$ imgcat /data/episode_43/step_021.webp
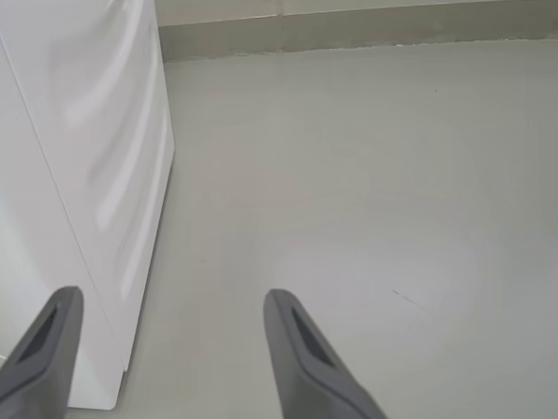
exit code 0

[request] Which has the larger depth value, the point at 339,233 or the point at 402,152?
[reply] The point at 402,152
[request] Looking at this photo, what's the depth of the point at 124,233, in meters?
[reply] 0.369 meters
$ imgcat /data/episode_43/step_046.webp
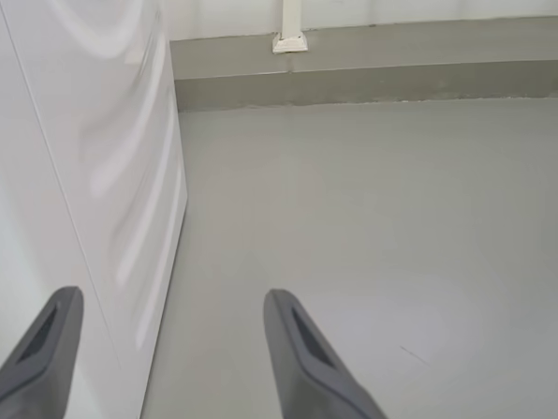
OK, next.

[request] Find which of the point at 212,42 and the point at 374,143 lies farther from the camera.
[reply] The point at 212,42
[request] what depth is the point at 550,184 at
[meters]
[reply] 0.675 meters
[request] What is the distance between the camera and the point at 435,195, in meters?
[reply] 0.657 meters
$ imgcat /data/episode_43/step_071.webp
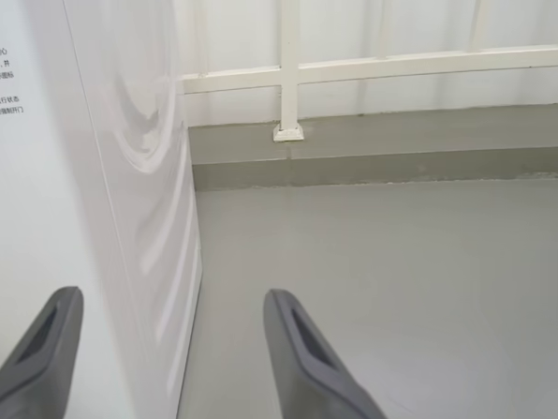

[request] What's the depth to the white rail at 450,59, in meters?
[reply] 0.973 meters
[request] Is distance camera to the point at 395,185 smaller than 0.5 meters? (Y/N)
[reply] N
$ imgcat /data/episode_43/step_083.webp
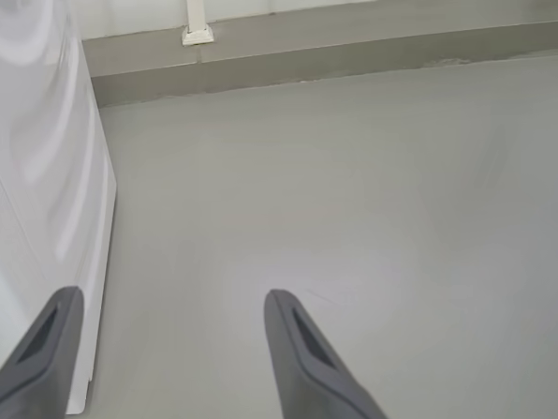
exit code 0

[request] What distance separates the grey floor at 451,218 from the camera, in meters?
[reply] 0.639 meters
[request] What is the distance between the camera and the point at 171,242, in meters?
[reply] 0.594 meters
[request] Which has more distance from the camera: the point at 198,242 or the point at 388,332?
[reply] The point at 198,242
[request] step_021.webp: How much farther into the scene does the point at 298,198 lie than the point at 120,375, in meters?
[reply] 0.199 meters
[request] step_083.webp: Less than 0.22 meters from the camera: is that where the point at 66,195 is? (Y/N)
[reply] N
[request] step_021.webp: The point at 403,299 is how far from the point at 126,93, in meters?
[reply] 0.308 meters
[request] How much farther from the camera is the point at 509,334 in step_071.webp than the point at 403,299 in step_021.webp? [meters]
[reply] 0.193 meters
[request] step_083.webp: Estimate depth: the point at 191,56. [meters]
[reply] 0.867 meters
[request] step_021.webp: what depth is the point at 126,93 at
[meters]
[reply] 0.374 meters
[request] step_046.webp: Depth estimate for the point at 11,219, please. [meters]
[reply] 0.185 meters
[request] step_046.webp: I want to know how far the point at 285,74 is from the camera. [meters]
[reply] 0.817 meters
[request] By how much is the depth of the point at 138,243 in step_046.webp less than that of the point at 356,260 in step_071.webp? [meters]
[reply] 0.393 meters
